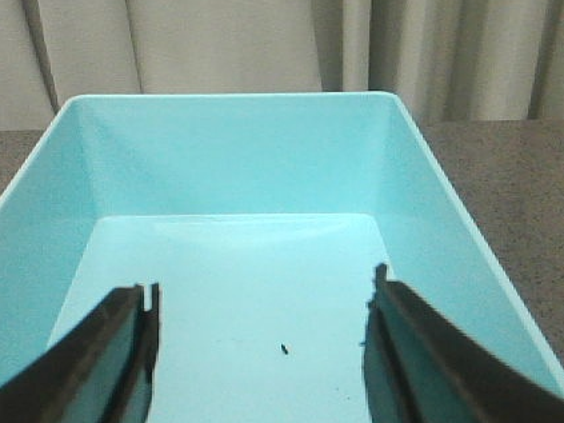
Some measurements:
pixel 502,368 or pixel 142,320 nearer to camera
pixel 502,368
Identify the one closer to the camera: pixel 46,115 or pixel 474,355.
pixel 474,355
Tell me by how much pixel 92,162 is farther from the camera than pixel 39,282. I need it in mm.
105 mm
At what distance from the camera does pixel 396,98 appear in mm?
463 mm
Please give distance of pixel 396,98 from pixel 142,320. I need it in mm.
380 mm
